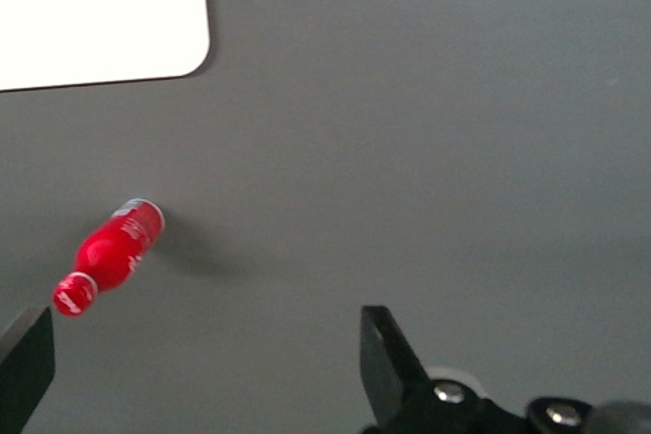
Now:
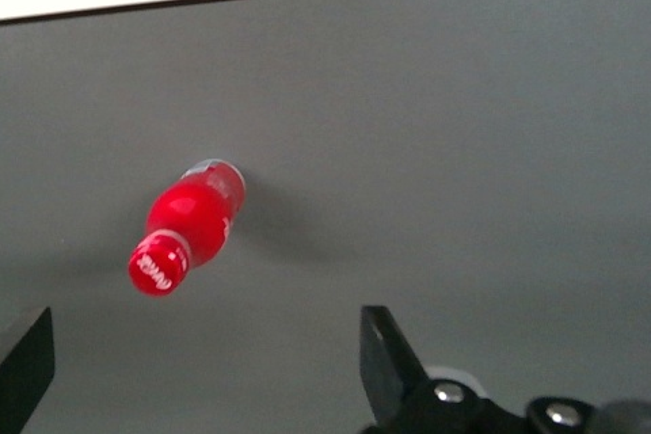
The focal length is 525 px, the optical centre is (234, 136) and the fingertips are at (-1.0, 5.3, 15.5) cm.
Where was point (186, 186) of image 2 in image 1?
[105, 231]
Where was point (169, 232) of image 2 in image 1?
[82, 274]
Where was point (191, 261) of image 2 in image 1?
[98, 291]
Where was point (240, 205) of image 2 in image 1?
[156, 236]
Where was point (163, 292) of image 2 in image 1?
[76, 314]
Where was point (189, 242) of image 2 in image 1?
[96, 279]
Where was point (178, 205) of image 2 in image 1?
[93, 251]
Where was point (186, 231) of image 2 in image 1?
[94, 271]
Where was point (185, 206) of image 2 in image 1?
[97, 252]
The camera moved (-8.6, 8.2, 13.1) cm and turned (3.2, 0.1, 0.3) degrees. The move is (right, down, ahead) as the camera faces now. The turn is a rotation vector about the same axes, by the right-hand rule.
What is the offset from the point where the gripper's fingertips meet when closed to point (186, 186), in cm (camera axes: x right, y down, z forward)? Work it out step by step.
Same point in image 1: (105, 231)
Lens distortion: small
Corrected for the turn = (105, 231) rotated by (-3.2, -0.1, -0.3) degrees = (103, 262)
Disparity in x = 103 - 186 = -83 px
Pixels from centre = 103 - 234 = -131 px
Depth = (focal length × move right - pixels from centre × move ahead) / disparity = (525 × (-8.6) - (-131) × 13.1) / (-83) = (-4515 - (-1716.1)) / (-83) = -2798.9 / (-83) = 33.7 cm
Right of the camera = (x - centre x) × depth / focal length = (186 - 234) × 33.7 / 525 = -3.1 cm
Down from the camera = (y - centre y) × depth / focal length = (186 - 136) × 33.7 / 525 = 3.2 cm
Offset = (right, down, depth) - fingertips = (-3.1, 3.2, 33.7) - (-1.0, 5.3, 15.5) = (-2.1, -2.1, 18.2) cm
If I closed now, would that point be between the fingertips? no
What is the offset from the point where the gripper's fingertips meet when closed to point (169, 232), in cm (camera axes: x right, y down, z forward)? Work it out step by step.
Same point in image 1: (82, 274)
Lens distortion: small
Corrected for the turn = (82, 274) rotated by (-3.2, -0.1, -0.3) degrees = (79, 307)
Disparity in x = 79 - 169 = -90 px
Pixels from centre = 79 - 234 = -155 px
Depth = (focal length × move right - pixels from centre × move ahead) / disparity = (525 × (-8.6) - (-155) × 13.1) / (-90) = (-4515 - (-2030.5)) / (-90) = -2484.5 / (-90) = 27.6 cm
Right of the camera = (x - centre x) × depth / focal length = (169 - 234) × 27.6 / 525 = -3.4 cm
Down from the camera = (y - centre y) × depth / focal length = (232 - 136) × 27.6 / 525 = 5.0 cm
Offset = (right, down, depth) - fingertips = (-3.4, 5.0, 27.6) - (-1.0, 5.3, 15.5) = (-2.4, -0.3, 12.1) cm
If I closed now, would that point be between the fingertips? no
